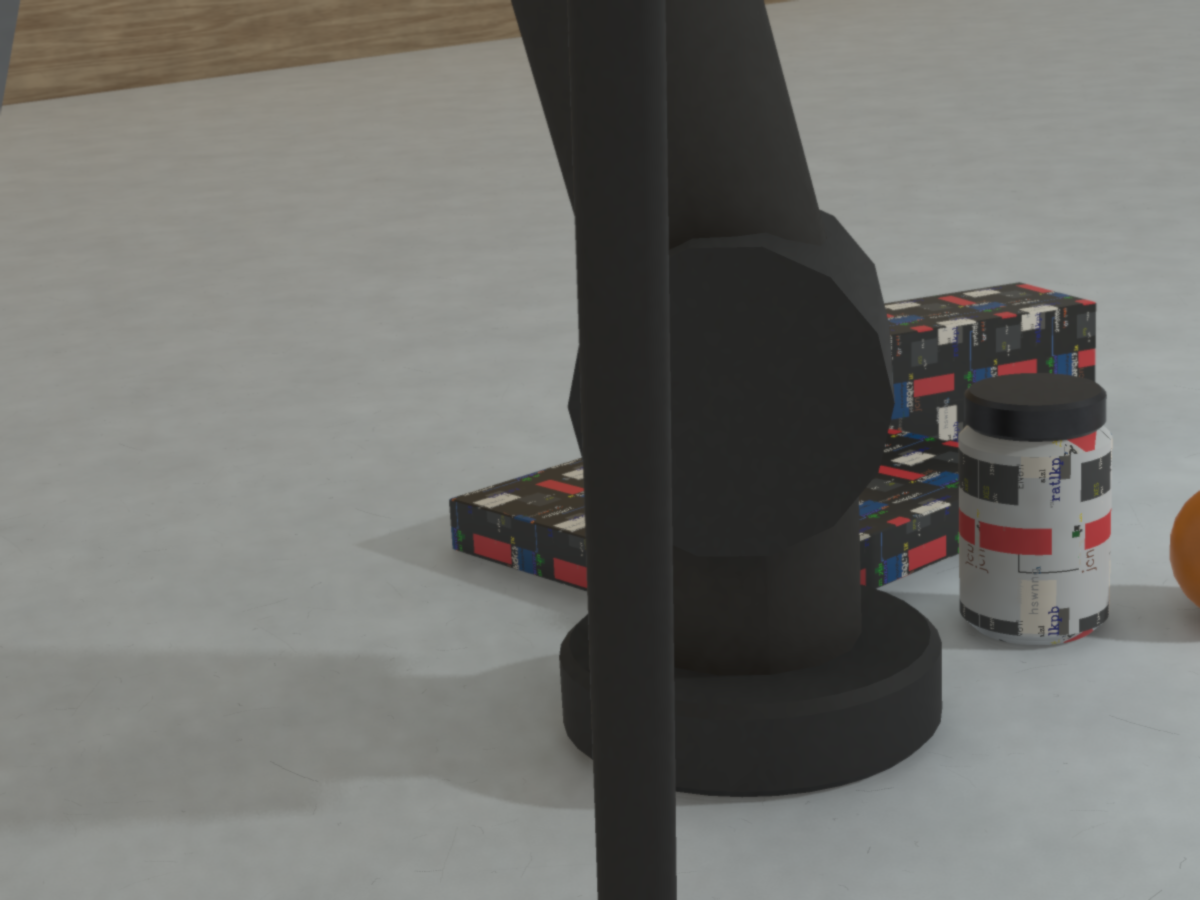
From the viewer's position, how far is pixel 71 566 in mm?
1005

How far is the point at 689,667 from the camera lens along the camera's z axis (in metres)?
0.74

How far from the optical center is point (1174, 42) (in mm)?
3218

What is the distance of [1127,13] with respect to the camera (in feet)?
12.42

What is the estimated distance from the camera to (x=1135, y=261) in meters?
1.58

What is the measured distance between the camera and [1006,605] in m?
0.83

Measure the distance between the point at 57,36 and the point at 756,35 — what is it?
2801 millimetres

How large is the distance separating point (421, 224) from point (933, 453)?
0.99 meters

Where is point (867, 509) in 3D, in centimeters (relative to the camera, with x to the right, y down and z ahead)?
(12.2, 2.7, 93.9)

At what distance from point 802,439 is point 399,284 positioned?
999 mm

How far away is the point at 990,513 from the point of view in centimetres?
82.8

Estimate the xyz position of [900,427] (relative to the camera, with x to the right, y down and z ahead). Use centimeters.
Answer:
(15.8, -1.2, 107.8)

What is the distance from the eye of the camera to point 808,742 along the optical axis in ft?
2.33

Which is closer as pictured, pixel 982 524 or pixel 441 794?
pixel 441 794

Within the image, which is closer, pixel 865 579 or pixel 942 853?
pixel 942 853

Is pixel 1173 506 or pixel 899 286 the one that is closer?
pixel 1173 506

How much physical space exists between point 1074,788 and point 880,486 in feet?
0.92
